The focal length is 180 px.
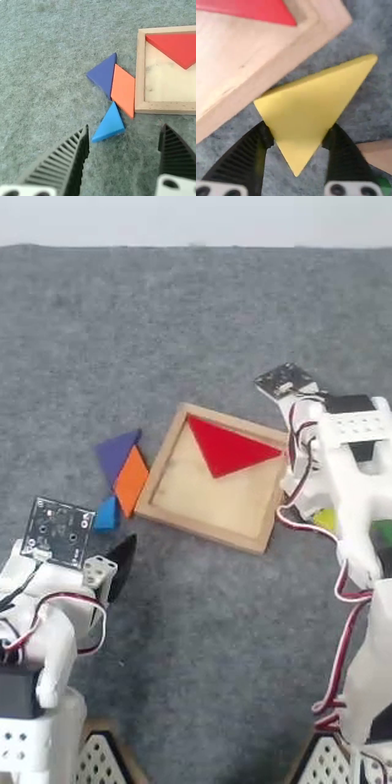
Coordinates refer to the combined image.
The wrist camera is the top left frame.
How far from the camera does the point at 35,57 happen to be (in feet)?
0.87

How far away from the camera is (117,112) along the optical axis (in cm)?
18.5

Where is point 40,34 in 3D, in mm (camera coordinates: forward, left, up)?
(288, 88, 96)

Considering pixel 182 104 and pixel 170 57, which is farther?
pixel 170 57

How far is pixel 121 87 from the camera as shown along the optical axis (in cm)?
20.3

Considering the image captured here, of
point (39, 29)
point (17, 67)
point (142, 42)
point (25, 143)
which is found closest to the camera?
point (25, 143)

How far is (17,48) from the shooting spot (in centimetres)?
28.3

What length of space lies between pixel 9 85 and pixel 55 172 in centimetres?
19.7

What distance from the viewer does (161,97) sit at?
0.19m

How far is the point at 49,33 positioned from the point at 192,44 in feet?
0.66

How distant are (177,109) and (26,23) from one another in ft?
0.89

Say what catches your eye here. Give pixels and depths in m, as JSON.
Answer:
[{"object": "orange parallelogram", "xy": [124, 90], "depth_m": 0.201}, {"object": "blue triangle", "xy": [109, 125], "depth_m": 0.179}, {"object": "purple triangle", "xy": [103, 75], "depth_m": 0.216}]

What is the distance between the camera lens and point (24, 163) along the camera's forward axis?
0.19 metres

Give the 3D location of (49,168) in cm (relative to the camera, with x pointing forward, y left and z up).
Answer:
(8.7, 2.2, -3.3)

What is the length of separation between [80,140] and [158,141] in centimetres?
9.1

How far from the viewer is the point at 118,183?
0.530 feet

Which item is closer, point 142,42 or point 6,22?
point 142,42

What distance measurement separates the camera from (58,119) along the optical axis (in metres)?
0.21
